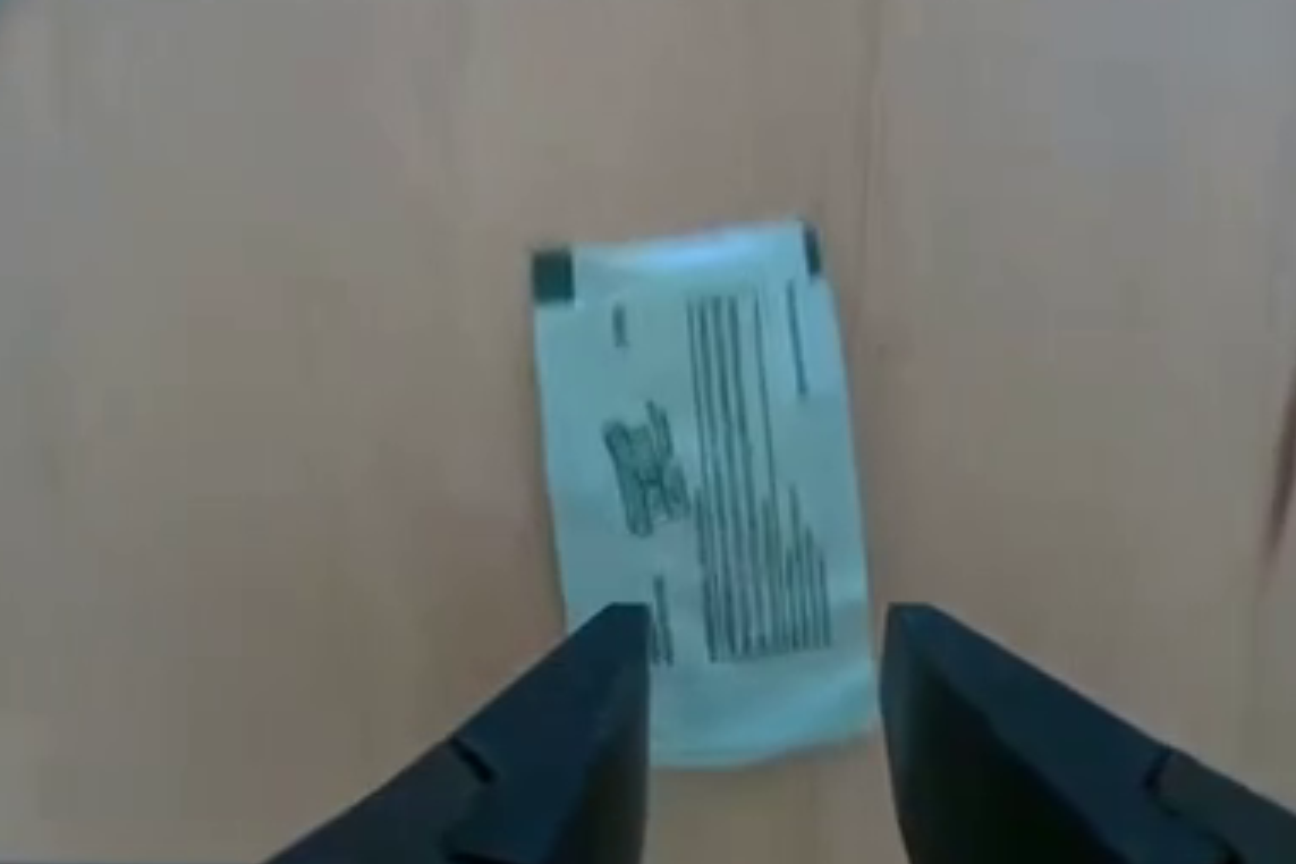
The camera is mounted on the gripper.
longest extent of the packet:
6.1 centimeters.
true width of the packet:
3.6 centimeters.
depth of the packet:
12.7 centimeters.
